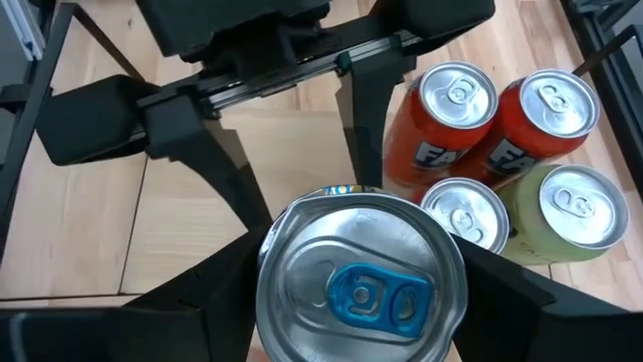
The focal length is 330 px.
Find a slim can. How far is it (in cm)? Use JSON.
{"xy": [566, 204], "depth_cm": 20.0}
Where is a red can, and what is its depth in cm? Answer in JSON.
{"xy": [440, 125], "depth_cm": 22.2}
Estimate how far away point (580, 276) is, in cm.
34.8
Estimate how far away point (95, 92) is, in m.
0.13
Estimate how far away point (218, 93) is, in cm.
14.5
